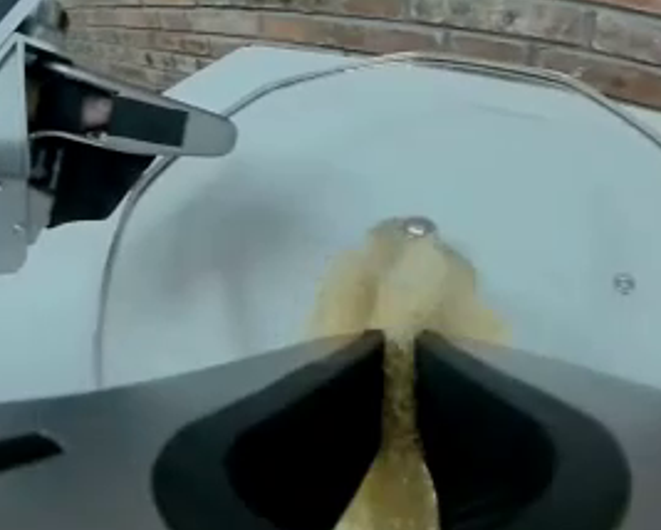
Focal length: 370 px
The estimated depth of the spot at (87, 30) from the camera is 103 centimeters.
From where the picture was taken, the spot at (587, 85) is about 36 centimeters away.
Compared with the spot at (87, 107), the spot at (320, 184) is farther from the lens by 14 centimeters.
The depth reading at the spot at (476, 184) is 26 centimeters.
